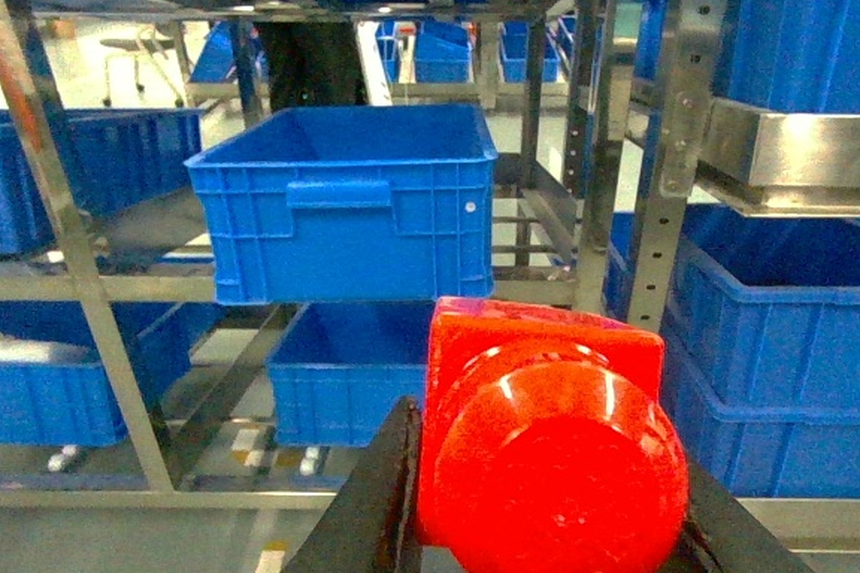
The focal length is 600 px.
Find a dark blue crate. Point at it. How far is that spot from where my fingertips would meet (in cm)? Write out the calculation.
Where the fingertips would meet: pixel (513, 415), depth: about 10.1 cm
Dark blue crate: pixel (333, 203), depth: about 61.2 cm
Forward = object depth - fingertip depth = 61.2 - 10.1 = 51.1 cm
Right of the fingertips: about -13.8 cm
Down from the fingertips: about -10.0 cm
Distance = sqrt(forward^2 + right^2 + down^2) = sqrt(51.1^2 + (-13.8)^2 + (-10.0)^2) = 53.9 cm
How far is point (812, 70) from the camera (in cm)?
57.6
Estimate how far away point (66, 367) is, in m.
1.020
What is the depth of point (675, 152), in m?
0.732
